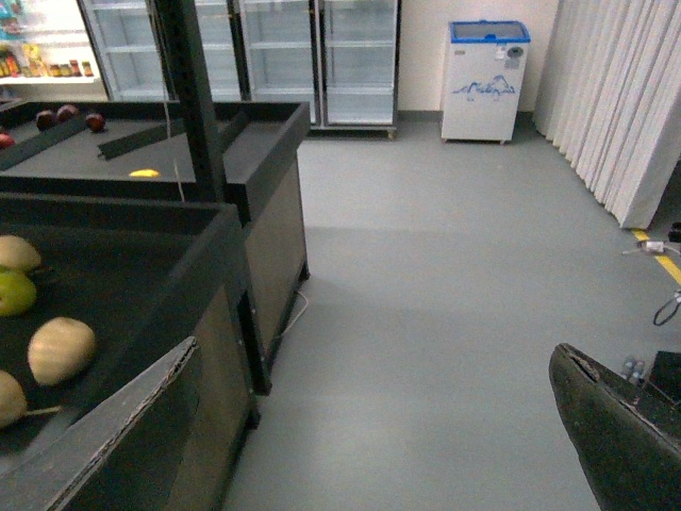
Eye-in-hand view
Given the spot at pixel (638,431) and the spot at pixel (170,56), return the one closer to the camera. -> The spot at pixel (638,431)
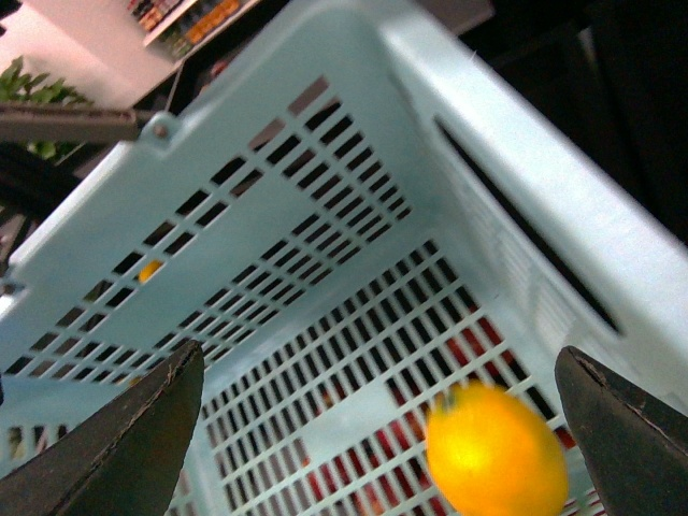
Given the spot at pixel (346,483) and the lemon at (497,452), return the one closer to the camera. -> The lemon at (497,452)
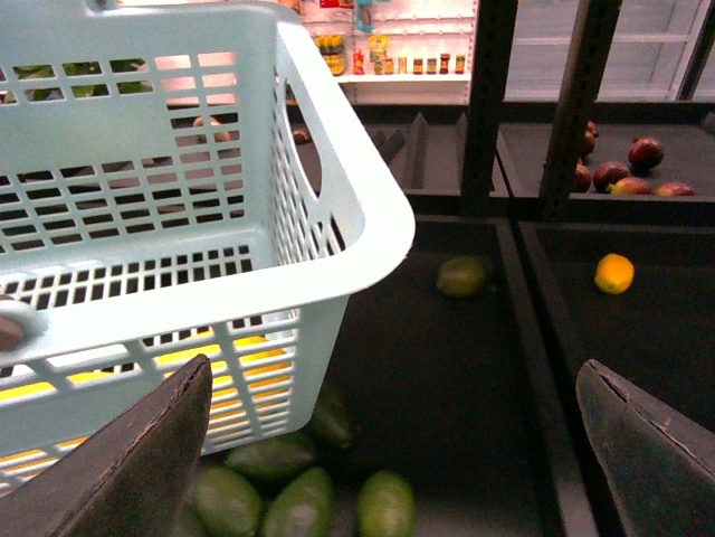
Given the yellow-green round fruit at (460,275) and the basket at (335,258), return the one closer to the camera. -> The basket
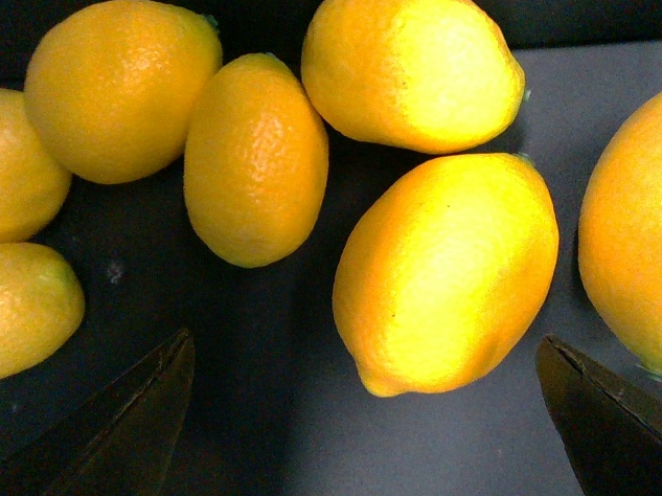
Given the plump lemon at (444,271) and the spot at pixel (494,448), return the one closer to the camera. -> The plump lemon at (444,271)
